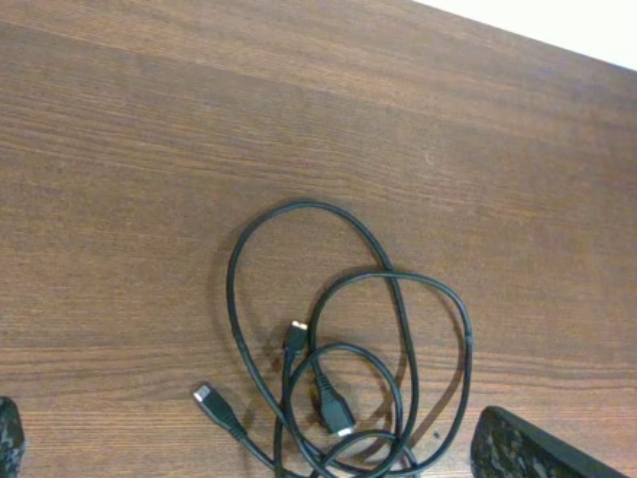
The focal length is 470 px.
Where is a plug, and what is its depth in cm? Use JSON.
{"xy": [335, 407], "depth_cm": 34.8}
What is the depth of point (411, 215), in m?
0.440
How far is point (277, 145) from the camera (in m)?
0.410
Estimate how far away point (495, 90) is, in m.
0.530
